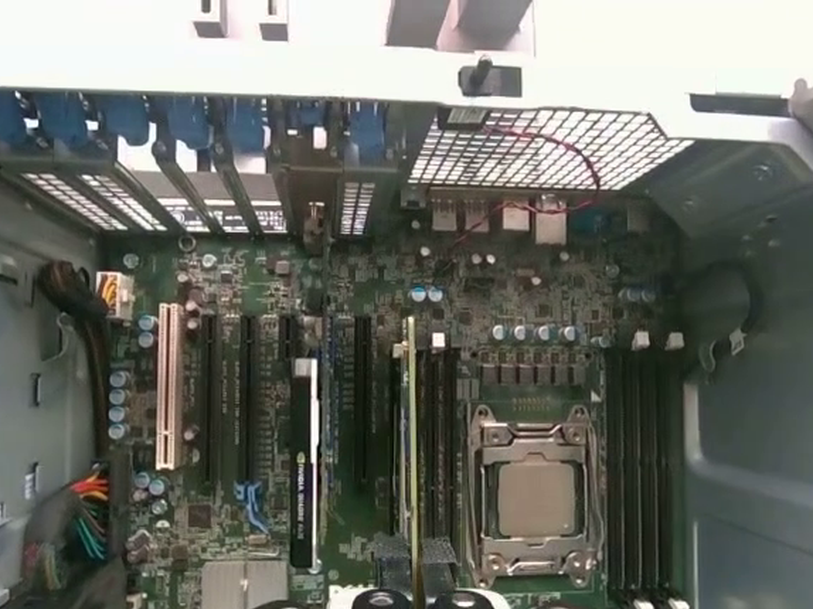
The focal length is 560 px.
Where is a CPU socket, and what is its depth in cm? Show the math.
Pixel: (534, 524)
Edge pixels: (534, 424), (534, 574)
Apparent span = 574 − 424 = 150 px
Physical span ≈ 8.3 cm
Distance = focal length × physical span / apparent span = 560 × 8.3 / 150 = 31.0 cm
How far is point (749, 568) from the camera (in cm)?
27.4
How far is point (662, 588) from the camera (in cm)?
31.3
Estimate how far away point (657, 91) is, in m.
0.175
